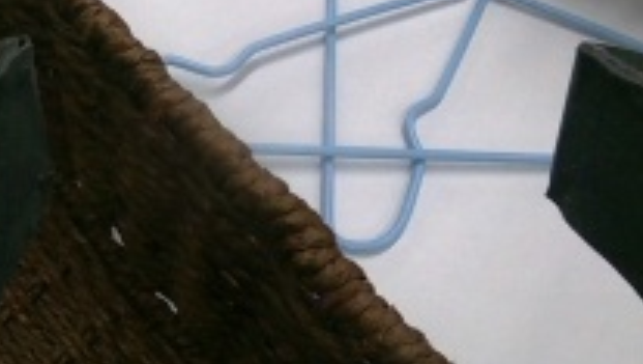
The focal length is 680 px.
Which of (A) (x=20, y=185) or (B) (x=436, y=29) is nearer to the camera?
(A) (x=20, y=185)

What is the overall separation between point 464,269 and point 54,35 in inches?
7.05

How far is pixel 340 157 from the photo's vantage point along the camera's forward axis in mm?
278

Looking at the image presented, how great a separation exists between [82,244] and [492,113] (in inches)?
7.34

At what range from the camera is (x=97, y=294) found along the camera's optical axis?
223mm

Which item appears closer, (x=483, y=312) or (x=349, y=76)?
(x=483, y=312)

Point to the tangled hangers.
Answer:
[383, 17]

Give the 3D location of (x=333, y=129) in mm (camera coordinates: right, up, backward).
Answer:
(5, 22, -283)

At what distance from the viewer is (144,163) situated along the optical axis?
0.156 metres

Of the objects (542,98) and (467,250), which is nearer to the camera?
(467,250)

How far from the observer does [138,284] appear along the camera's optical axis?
223 millimetres

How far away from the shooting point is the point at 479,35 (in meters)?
0.332

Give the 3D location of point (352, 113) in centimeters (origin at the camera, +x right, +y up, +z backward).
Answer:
(1.3, 3.0, -29.0)

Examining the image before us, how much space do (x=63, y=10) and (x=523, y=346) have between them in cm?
20.2

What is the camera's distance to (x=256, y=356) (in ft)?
0.569

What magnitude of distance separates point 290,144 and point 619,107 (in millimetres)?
188

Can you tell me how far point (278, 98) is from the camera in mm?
284

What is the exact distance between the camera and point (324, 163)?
0.901 ft
